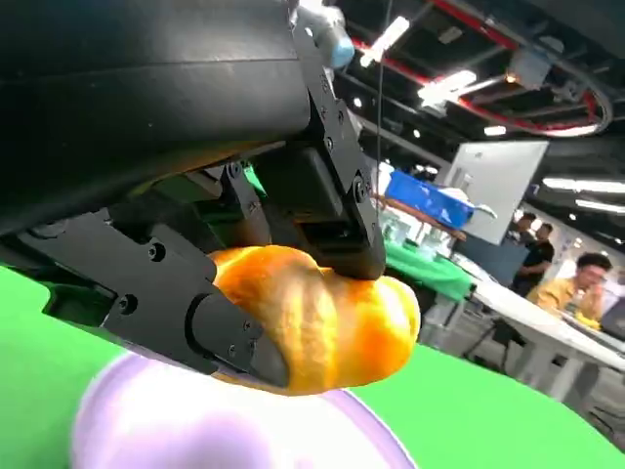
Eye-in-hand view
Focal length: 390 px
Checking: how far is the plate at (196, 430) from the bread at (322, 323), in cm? 13 centimeters
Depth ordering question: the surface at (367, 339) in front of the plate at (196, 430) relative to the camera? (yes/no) yes
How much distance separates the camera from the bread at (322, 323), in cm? 14 centimeters
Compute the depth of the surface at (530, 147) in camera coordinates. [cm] 124 centimeters
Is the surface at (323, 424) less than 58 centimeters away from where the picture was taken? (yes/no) yes
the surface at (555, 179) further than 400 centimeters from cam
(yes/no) yes
